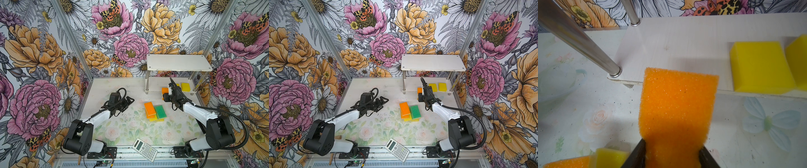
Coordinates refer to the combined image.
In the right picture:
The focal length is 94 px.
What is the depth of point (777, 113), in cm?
20.8
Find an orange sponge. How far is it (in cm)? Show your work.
Position in the image: (677, 102)
Endpoints: (639, 116), (709, 125)
Size in the image = sqrt((709 - 639)^2 + (125 - 116)^2) = 71 px
Actual size ≈ 6.4 cm
Depth = focal length * actual size / size in the image = 94 * 6.4 / 71 = 8.5 cm
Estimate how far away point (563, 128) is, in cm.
25.7
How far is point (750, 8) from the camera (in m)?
0.308
